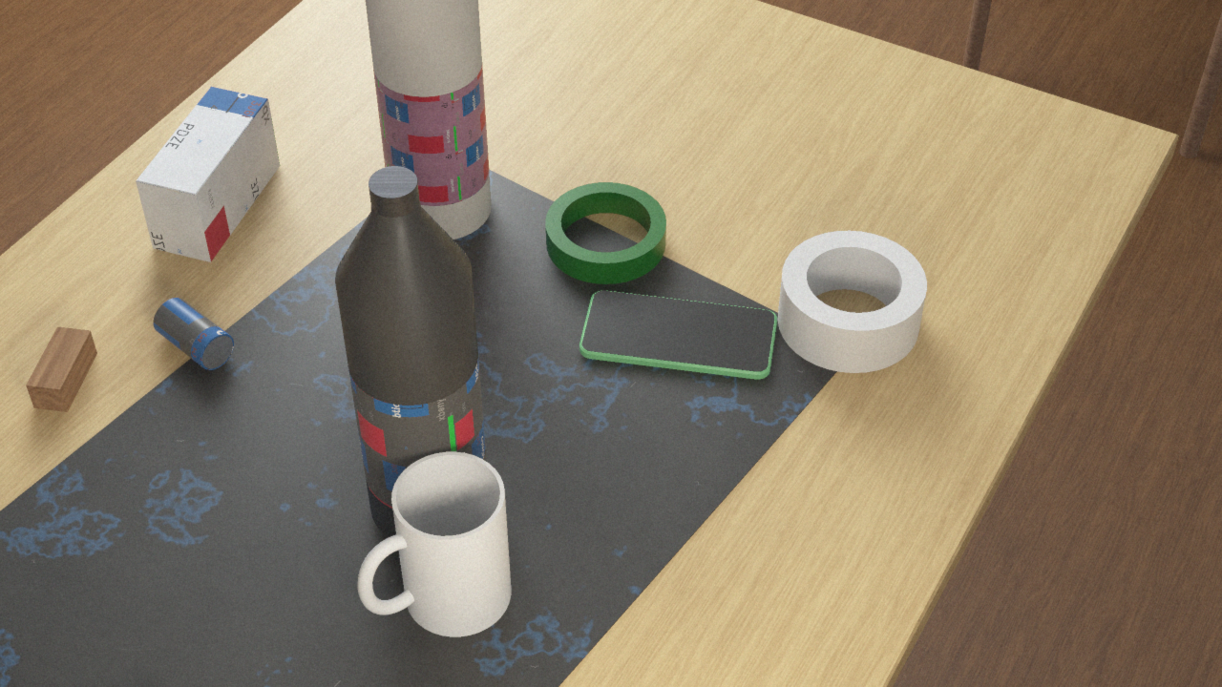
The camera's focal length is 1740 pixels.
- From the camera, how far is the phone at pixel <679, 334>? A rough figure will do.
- 1.4 metres
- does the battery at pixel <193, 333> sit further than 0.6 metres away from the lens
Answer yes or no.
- Yes
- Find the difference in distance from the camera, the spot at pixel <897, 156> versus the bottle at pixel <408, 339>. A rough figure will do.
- 0.5 metres
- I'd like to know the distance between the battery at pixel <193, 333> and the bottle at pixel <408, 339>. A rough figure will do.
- 0.3 metres
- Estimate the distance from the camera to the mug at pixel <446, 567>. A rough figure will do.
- 1.1 metres
